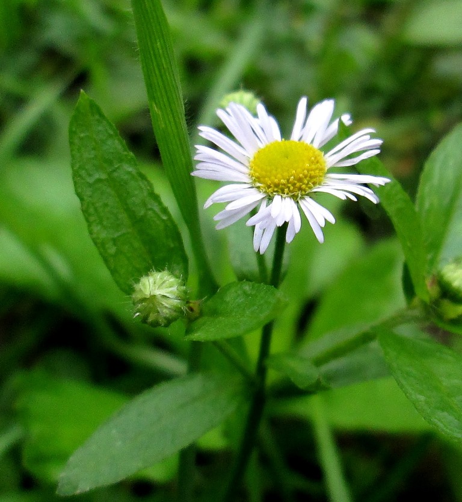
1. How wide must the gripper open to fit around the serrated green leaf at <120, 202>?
~0.006 metres
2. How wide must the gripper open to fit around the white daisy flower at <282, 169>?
~0.018 metres
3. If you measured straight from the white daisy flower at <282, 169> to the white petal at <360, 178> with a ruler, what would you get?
~0.007 metres
